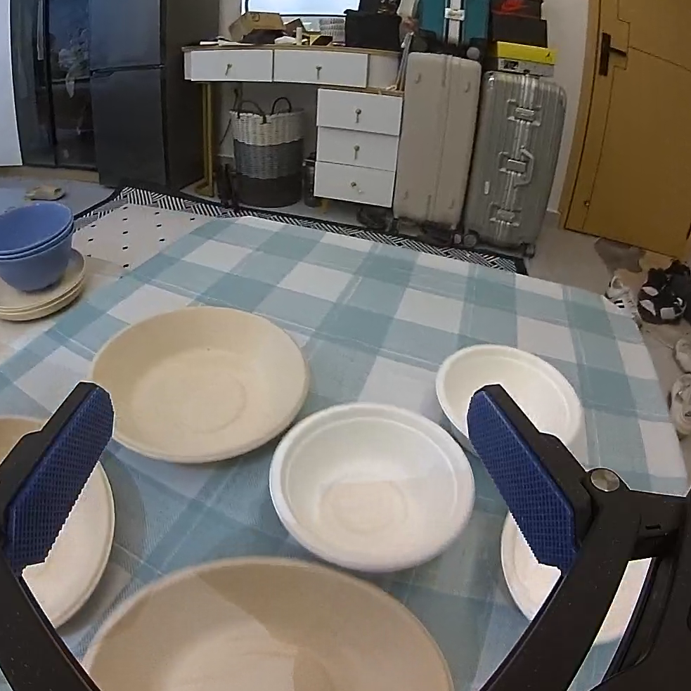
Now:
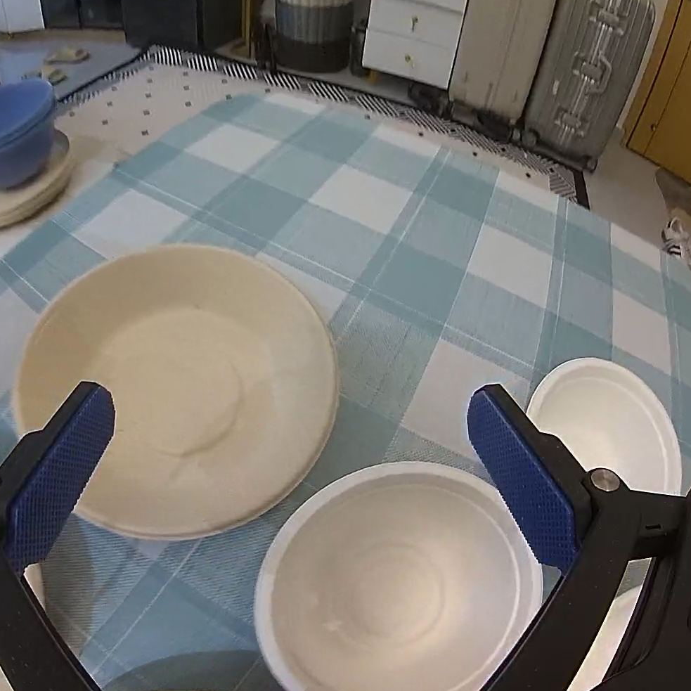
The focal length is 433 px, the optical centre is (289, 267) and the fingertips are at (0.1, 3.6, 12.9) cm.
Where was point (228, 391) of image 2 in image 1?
[233, 392]
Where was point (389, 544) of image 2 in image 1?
[359, 470]
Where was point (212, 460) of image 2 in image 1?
[227, 430]
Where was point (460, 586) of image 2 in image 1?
[417, 500]
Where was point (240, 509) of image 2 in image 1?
[251, 444]
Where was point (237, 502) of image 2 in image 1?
[249, 445]
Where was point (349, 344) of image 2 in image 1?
[314, 362]
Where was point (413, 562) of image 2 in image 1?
[380, 485]
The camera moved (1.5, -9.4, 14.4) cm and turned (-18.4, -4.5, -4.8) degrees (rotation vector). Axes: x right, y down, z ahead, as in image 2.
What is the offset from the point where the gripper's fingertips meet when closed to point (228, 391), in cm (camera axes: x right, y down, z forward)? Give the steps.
Match in image 1: (233, 392)
Lens distortion: small
With the camera's turn undone = (233, 392) rotated by (18.4, 4.5, 4.8) degrees = (265, 246)
Shift in y = 246 - 391 = -145 px
Pixels from centre = 246 - 267 = -21 px
Depth = (focal length * move down - pixels from centre * move ahead) / shift = (433 * (-9.4) - (-21) * 14.4) / (-145) = (-4070.2 - (-302.4)) / (-145) = -3767.8 / (-145) = 26.0 cm
Right of the camera ~ -3.8 cm
Down from the camera ~ 7.7 cm
From the fingertips = (right, down, depth) - fingertips = (-3.8, 7.7, 26.0) - (0.1, 3.6, 12.9) = (-3.9, 4.1, 13.1) cm
Between the fingers? no
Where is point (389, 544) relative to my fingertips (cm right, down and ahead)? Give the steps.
Match in image 1: (359, 470)
Lens distortion: too large to triangulate
Depth by eye ~ 19.8 cm
Right of the camera ~ 5.5 cm
Down from the camera ~ 15.2 cm
From the fingertips = (right, down, depth) - fingertips = (5.5, 15.2, 19.8) - (0.1, 3.6, 12.9) = (5.4, 11.6, 6.9) cm
Between the fingers? no
